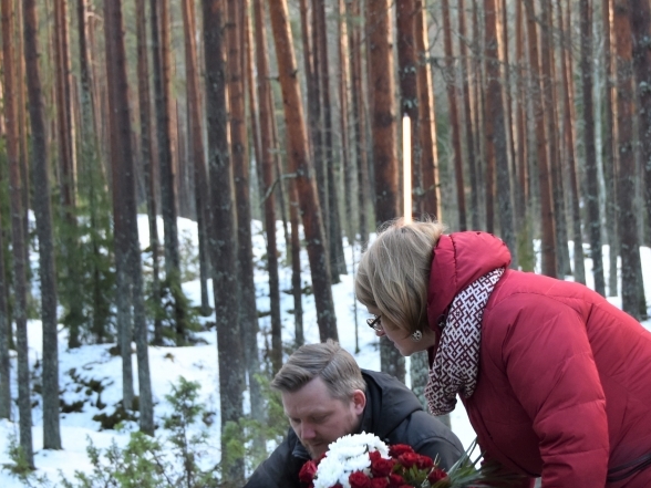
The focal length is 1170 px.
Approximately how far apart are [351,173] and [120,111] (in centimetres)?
1275

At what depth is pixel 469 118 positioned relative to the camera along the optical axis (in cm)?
2277

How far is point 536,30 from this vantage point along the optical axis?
22344 mm

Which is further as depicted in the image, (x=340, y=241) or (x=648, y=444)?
(x=340, y=241)

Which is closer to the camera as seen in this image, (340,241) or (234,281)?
(234,281)

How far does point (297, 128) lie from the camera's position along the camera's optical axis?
12021 millimetres

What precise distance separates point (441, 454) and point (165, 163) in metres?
17.8

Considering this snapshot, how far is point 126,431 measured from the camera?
60.4 ft

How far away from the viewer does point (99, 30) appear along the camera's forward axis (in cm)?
3714

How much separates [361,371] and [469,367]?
3.32 ft

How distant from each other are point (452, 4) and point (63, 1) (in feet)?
44.6

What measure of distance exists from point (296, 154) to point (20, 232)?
7.08m

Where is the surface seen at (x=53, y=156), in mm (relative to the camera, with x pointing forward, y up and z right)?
(25492, 1801, -5684)

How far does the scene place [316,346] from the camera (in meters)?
3.22

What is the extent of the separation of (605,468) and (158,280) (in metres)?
20.7

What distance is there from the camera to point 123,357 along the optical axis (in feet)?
62.0

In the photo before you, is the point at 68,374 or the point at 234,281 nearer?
the point at 234,281

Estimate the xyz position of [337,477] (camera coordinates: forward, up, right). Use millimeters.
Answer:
(2709, -545, 26)

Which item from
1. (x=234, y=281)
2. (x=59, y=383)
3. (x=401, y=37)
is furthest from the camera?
(x=59, y=383)

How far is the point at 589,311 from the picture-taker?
247 centimetres

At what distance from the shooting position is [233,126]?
63.7 ft

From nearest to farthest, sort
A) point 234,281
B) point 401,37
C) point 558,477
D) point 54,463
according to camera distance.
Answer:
point 558,477, point 401,37, point 234,281, point 54,463

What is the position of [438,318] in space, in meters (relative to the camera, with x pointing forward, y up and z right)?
(2.48, -0.16, 0.24)
